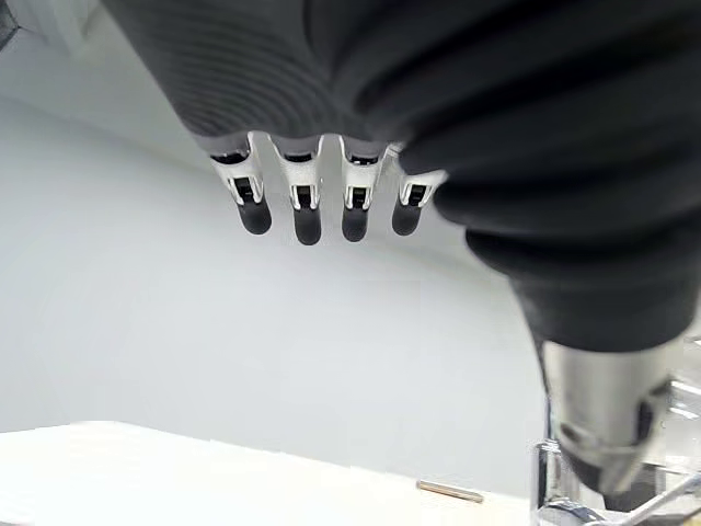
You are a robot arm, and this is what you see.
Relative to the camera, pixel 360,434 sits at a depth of 108.3 cm.
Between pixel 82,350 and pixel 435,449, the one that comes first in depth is pixel 82,350.
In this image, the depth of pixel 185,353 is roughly 100.0 cm.
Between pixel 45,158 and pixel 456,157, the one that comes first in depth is pixel 456,157.
